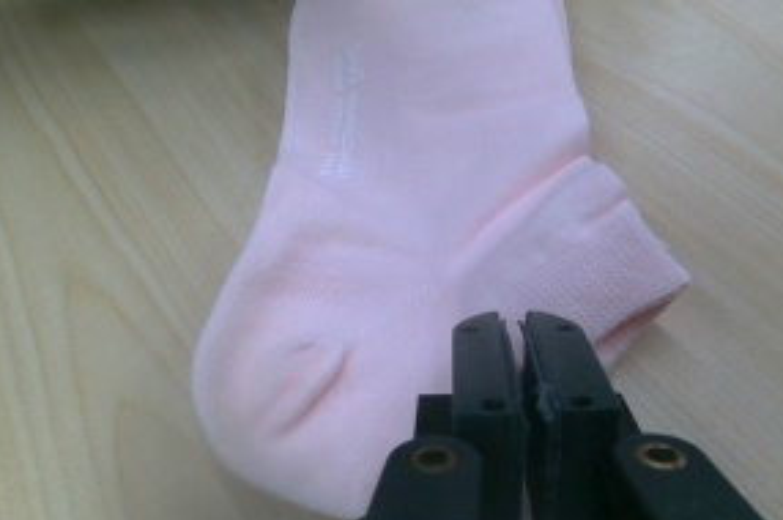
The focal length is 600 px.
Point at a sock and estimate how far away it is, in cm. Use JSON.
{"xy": [447, 214], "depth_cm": 13.5}
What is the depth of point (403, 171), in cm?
14.7
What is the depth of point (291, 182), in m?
0.147
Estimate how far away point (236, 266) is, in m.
0.132
